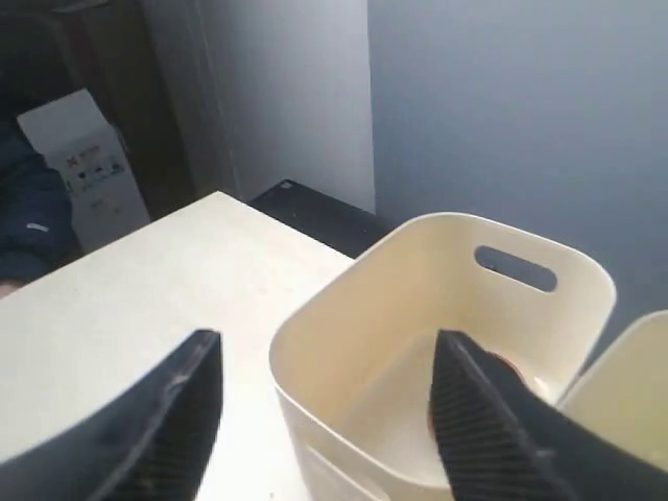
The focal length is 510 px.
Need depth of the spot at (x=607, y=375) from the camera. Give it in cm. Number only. 33.1
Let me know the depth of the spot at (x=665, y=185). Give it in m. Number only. 0.637
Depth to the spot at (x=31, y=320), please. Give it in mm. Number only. 633
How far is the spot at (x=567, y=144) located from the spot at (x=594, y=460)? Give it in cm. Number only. 71.5
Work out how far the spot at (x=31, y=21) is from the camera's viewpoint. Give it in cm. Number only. 149.3
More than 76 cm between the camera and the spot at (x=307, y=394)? No.
